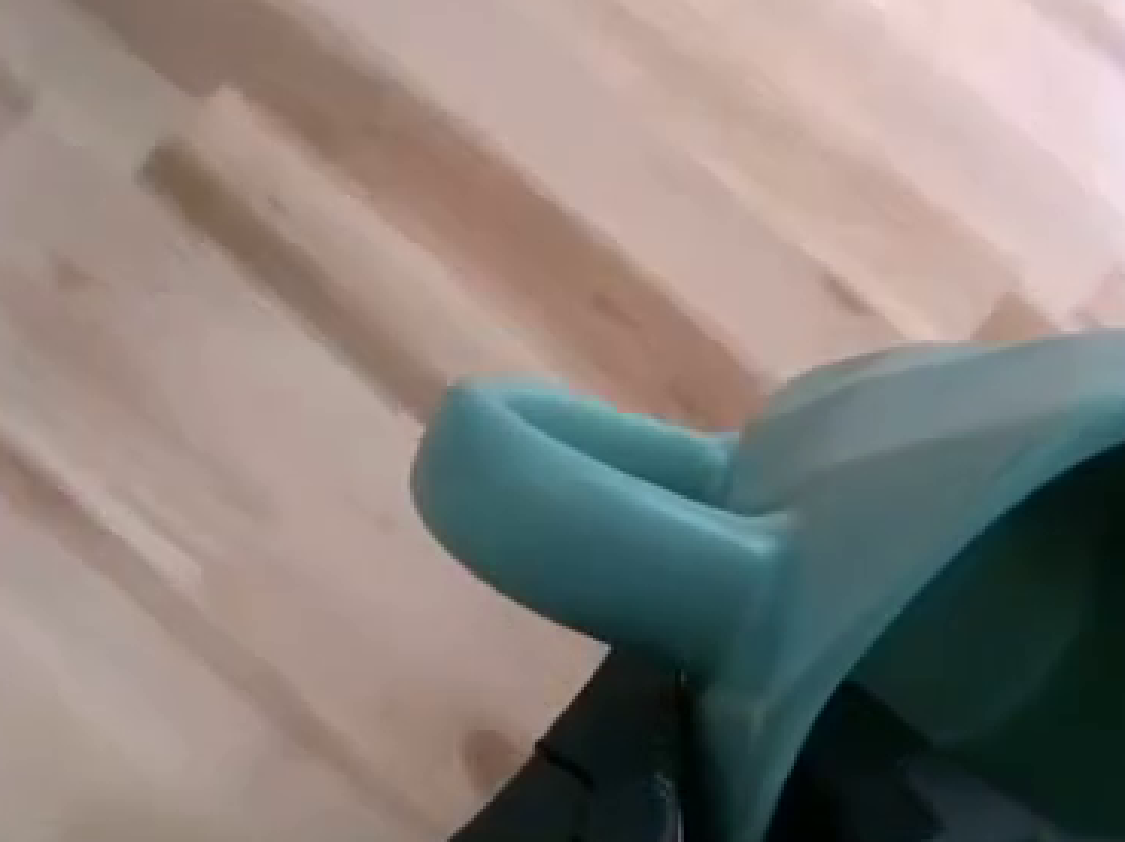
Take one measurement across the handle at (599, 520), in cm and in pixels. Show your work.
Actual size ≈ 3.7 cm
Endpoints: (413, 468), (770, 568)
Size in the image = √((770 − 413)² + (568 − 468)²) = 371 px
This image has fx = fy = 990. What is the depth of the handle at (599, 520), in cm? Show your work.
Distance from the camera = focal length × actual size / size in the image = 990 × 3.7 / 371 = 9.9 cm
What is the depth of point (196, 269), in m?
0.324
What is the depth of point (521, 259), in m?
0.332
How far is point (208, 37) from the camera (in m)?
0.336
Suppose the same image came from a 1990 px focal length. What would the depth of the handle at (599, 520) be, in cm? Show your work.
Distance from the camera = focal length × actual size / size in the image = 1990 × 3.7 / 371 = 19.8 cm
